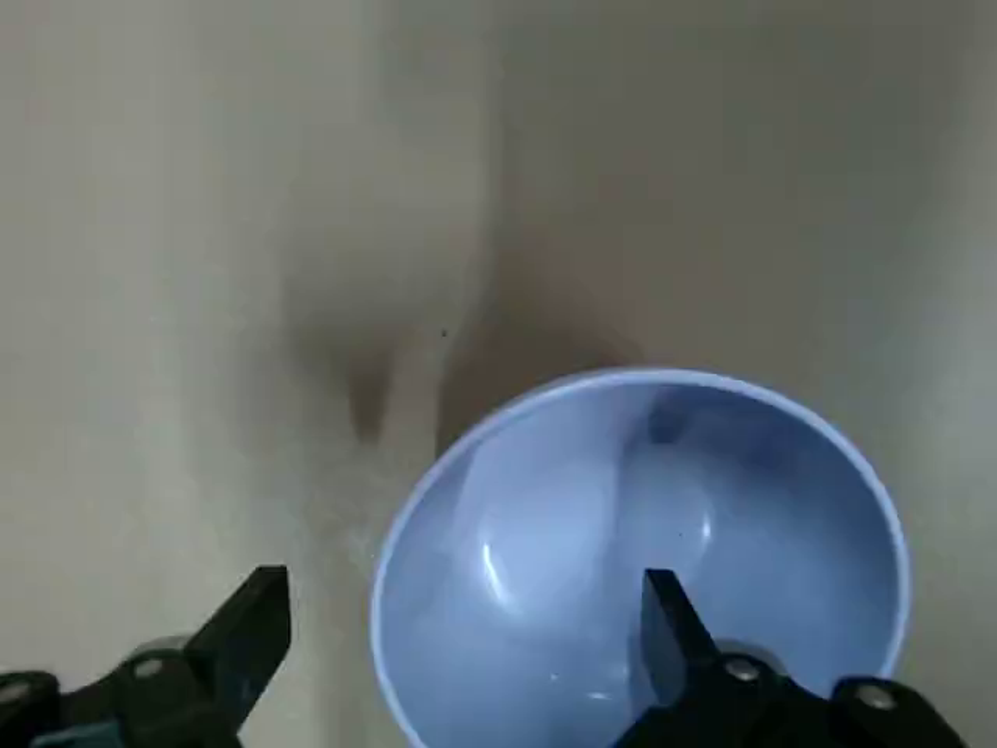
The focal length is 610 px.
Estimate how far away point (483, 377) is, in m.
0.19
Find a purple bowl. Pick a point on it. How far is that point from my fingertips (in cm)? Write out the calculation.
Where the fingertips would meet: pixel (469, 578), depth ≈ 15.6 cm
Purple bowl: pixel (531, 497), depth ≈ 18.9 cm
Forward = object depth - fingertip depth = 18.9 - 15.6 = 3.3 cm
Right of the fingertips ≈ 1.8 cm
Down from the fingertips ≈ -1.5 cm
Distance = √(forward² + right² + down²) = √(3.3² + 1.8² + (-1.5)²) = 4.0 cm
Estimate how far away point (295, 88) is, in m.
0.17
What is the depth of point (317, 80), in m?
0.17
